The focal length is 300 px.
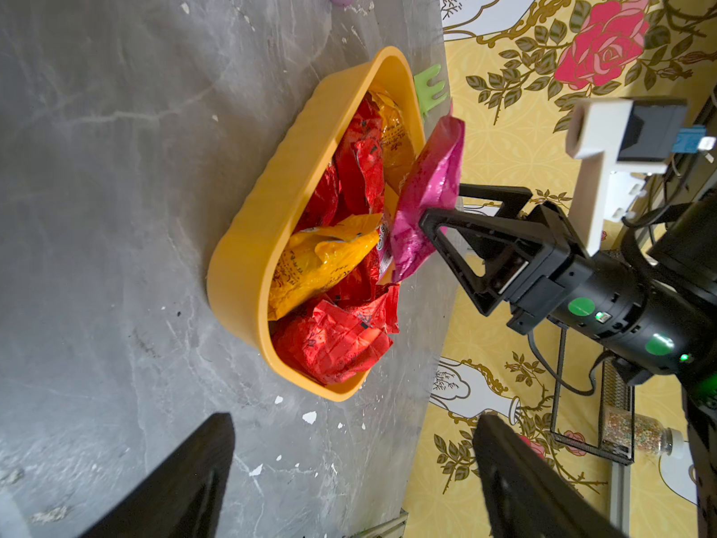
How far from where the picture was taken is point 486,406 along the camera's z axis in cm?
81.2

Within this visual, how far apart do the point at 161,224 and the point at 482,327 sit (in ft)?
2.959

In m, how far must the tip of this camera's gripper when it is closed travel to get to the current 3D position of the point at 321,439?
0.284

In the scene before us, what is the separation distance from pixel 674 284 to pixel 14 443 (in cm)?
38.0

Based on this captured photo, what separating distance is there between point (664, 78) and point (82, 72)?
733 mm

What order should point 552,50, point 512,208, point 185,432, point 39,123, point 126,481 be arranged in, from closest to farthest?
point 39,123
point 126,481
point 185,432
point 512,208
point 552,50

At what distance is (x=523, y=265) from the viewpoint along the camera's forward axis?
0.641 ft

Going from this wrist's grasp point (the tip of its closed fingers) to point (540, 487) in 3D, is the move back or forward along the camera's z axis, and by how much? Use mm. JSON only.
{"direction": "back", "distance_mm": 28}

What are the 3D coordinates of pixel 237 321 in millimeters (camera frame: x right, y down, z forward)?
(-68, 27, 167)

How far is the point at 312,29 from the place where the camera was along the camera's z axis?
23.6cm

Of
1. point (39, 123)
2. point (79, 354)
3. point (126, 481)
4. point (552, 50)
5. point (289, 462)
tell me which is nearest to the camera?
point (39, 123)

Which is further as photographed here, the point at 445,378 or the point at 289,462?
the point at 445,378

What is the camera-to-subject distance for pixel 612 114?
0.174 meters

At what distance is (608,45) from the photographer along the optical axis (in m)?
0.474

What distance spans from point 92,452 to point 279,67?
0.245 m

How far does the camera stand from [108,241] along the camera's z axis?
0.140 m

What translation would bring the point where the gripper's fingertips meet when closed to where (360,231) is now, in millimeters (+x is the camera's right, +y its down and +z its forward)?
(4, -69, 78)

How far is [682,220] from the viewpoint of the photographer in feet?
0.693

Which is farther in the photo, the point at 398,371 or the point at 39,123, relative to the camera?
the point at 398,371

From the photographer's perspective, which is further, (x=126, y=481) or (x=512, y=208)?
(x=512, y=208)

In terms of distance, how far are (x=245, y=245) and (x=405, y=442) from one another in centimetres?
63.5

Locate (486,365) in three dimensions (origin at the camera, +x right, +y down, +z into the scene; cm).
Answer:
(35.5, 25.1, 85.6)

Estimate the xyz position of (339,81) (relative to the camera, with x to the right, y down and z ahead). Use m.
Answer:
(-0.015, -0.130, 0.219)

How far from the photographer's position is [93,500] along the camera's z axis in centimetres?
15.2

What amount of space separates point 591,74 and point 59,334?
734 mm

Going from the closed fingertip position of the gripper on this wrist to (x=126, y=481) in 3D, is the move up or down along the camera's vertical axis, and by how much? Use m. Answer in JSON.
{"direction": "down", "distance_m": 0.062}

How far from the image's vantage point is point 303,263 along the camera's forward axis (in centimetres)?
15.6
